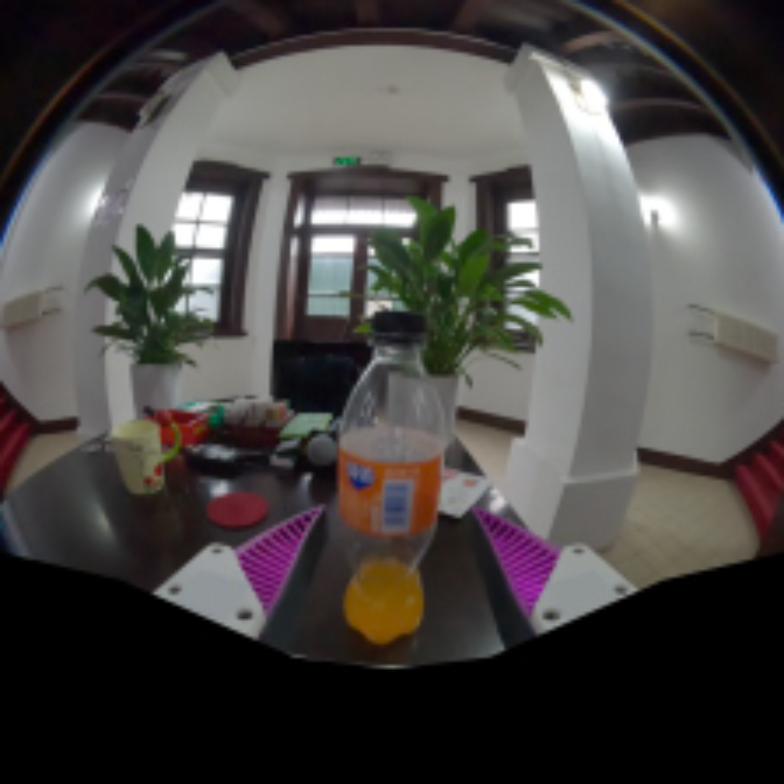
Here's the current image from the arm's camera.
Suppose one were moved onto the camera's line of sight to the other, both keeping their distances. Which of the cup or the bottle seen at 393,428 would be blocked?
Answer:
the cup
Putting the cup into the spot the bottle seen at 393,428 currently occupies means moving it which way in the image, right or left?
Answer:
right
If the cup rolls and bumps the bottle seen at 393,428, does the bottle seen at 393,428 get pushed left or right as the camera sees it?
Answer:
right
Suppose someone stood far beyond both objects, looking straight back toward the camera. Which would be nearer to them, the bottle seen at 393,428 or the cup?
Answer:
the cup
